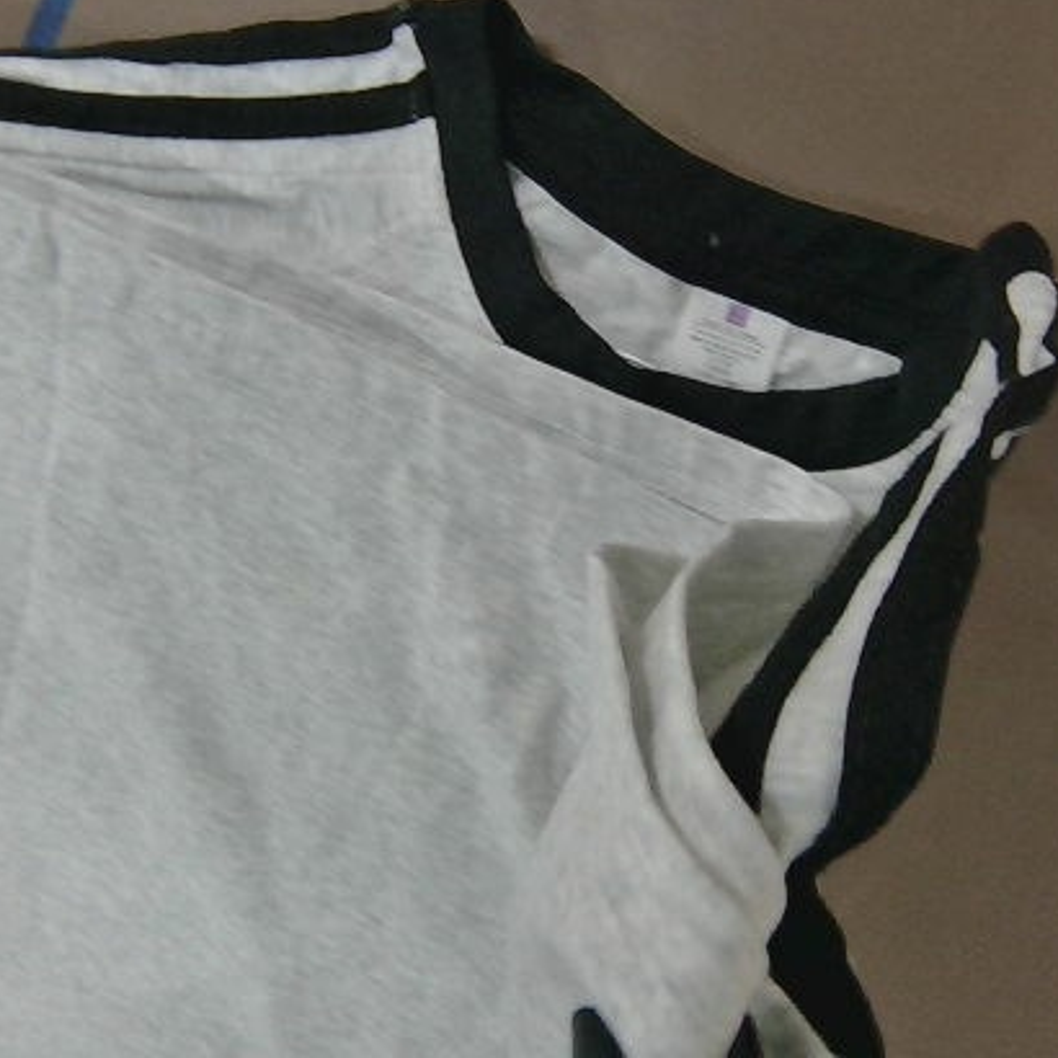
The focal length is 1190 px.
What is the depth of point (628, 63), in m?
0.30
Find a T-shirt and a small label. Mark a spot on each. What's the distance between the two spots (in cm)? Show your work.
T-shirt: pixel (354, 568), depth: about 32.6 cm
Small label: pixel (726, 341), depth: about 29.8 cm
Offset in the image plane: about 11.5 cm
Depth offset = 32.6 - 29.8 = 2.8 cm
Distance = sqrt(offset in the image plane^2 + depth offset^2) = sqrt(11.5^2 + 2.8^2) = 11.8 cm
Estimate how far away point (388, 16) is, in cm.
31.4
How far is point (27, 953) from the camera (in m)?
0.38
